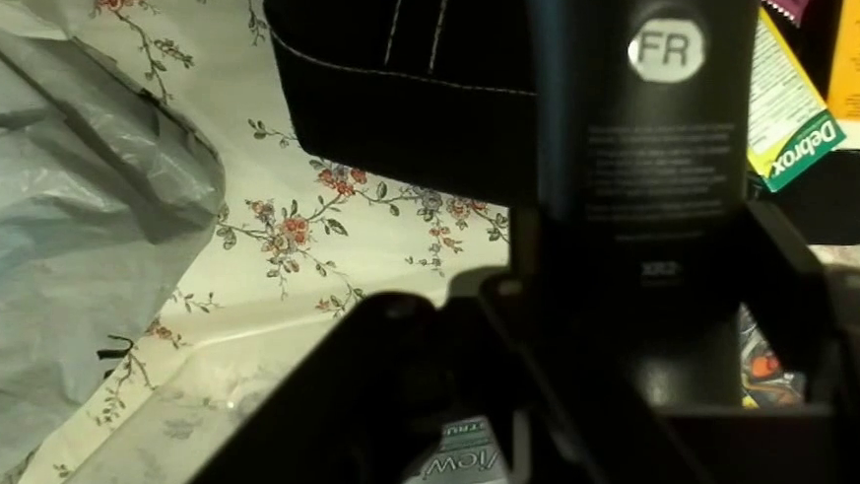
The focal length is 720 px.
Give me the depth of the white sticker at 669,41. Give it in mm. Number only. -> 136
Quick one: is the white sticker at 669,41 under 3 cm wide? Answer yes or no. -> yes
